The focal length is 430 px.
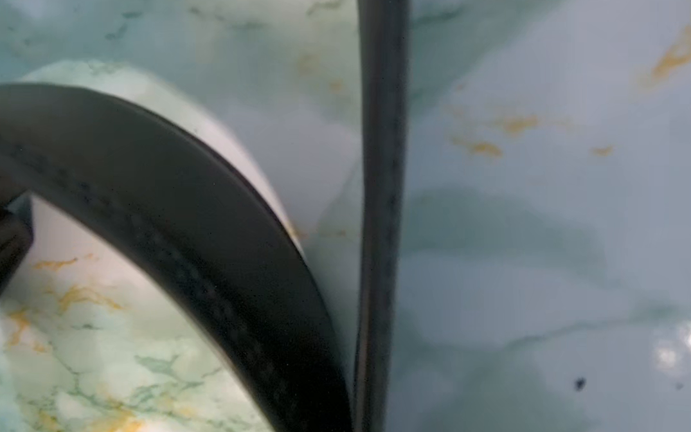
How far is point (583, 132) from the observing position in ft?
0.231

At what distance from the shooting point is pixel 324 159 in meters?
0.086

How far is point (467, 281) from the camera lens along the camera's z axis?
0.272 feet

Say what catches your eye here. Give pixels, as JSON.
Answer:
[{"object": "coil", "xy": [170, 191]}]

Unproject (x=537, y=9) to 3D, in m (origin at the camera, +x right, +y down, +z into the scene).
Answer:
(0.030, -0.030, 0.069)

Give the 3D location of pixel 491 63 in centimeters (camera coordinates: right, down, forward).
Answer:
(2.4, -2.3, 7.3)

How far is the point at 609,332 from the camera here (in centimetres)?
7.6

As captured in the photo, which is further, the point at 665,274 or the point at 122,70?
the point at 122,70

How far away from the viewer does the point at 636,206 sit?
71 millimetres

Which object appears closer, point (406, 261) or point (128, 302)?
point (406, 261)

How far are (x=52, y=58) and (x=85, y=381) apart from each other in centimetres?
8.8

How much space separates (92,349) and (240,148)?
8.1cm

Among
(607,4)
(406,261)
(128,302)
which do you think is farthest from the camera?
(128,302)

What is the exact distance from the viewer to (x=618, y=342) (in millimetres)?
76

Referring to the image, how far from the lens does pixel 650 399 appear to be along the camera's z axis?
0.077 meters

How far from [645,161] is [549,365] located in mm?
38

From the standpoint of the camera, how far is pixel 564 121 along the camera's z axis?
71 millimetres

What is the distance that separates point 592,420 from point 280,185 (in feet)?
0.244
